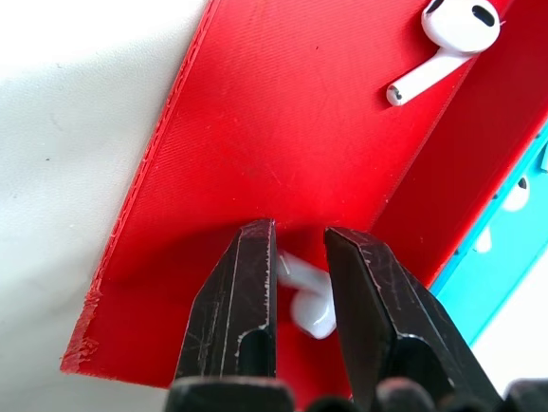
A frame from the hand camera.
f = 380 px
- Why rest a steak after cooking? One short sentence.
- Resting helps the meat hold on to its juices when it is cut.
- How far does the camera sit from pixel (27, 273)?
- 9.8cm
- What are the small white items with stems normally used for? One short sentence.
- They are normally worn in the ears to listen to audio.
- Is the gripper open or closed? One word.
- Open
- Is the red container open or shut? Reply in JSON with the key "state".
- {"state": "open"}
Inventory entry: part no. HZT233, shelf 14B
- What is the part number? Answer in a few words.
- Part no. HZT233
- What's the depth to the red tray at (260, 128)?
- 9.7cm
- Quick one: depth of the earbud at (308, 307)?
- 10.4cm
- From the camera, how far is pixel (424, 134)?
- 10.6cm
